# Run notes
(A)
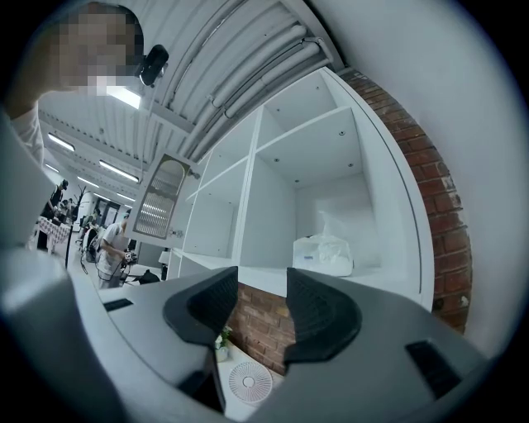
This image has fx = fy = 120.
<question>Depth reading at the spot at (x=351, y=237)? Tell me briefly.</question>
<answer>Looks like 0.314 m.</answer>
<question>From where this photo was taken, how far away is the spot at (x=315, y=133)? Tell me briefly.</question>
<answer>Close to 0.249 m.</answer>
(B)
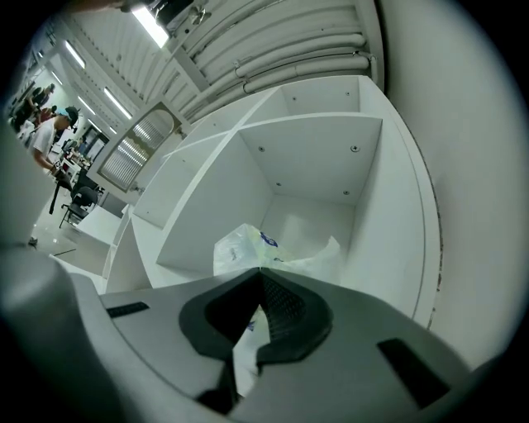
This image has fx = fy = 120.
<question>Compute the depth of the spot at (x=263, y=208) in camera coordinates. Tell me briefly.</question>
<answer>Its depth is about 0.382 m.</answer>
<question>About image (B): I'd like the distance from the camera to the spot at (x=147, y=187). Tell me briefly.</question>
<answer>Roughly 0.403 m.</answer>
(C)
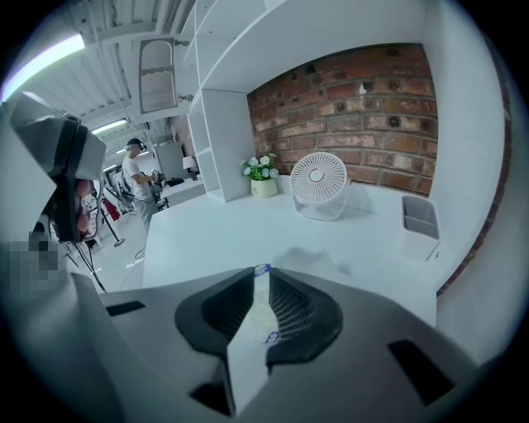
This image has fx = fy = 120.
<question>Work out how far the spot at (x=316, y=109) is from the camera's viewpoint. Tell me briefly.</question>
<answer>0.385 m.</answer>
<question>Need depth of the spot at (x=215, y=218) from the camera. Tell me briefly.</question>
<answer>Roughly 0.457 m from the viewpoint.</answer>
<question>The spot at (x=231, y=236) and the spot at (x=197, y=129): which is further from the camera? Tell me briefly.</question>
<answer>The spot at (x=197, y=129) is deeper.</answer>
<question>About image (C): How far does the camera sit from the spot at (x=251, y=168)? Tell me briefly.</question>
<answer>I'd say 0.526 m.</answer>
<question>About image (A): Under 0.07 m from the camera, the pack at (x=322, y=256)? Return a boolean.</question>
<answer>false</answer>
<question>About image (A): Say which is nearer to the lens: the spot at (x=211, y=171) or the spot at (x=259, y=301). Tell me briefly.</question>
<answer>The closer one is the spot at (x=259, y=301).</answer>
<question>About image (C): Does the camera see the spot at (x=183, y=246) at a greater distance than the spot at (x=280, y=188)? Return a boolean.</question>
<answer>false</answer>
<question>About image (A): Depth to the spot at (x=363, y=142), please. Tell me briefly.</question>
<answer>Roughly 0.199 m.</answer>
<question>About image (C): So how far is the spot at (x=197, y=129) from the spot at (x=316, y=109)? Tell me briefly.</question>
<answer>Looks like 0.633 m.</answer>
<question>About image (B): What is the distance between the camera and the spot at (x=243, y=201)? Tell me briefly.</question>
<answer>Looks like 0.301 m.</answer>
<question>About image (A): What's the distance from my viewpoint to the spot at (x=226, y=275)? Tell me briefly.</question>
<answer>I'd say 0.084 m.</answer>
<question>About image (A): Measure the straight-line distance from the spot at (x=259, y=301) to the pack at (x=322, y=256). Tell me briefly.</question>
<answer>Roughly 0.496 m.</answer>
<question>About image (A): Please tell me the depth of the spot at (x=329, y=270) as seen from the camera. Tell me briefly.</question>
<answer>The spot at (x=329, y=270) sits about 0.160 m away.</answer>
